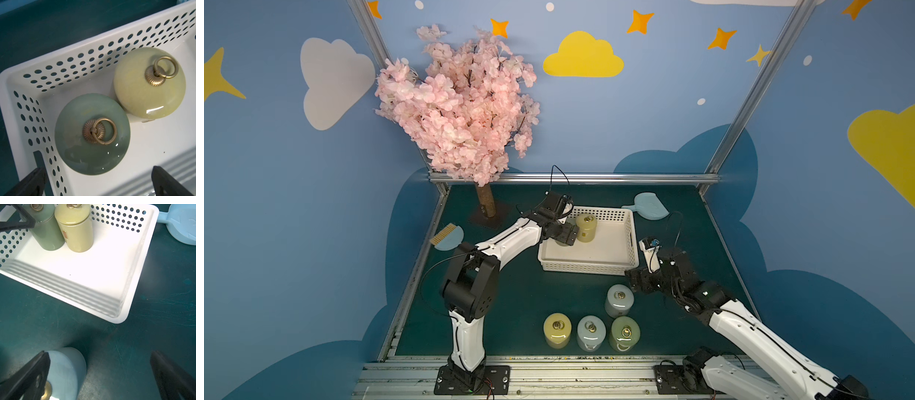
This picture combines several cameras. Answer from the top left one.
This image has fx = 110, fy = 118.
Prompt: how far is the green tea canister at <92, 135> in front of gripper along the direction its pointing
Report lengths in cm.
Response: 1.8

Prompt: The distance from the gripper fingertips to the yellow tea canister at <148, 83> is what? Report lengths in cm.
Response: 8.9

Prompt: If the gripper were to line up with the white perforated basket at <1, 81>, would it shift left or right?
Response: left

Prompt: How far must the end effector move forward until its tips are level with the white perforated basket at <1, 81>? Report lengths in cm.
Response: 5.9

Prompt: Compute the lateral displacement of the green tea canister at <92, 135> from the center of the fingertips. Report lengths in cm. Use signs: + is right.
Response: -0.7

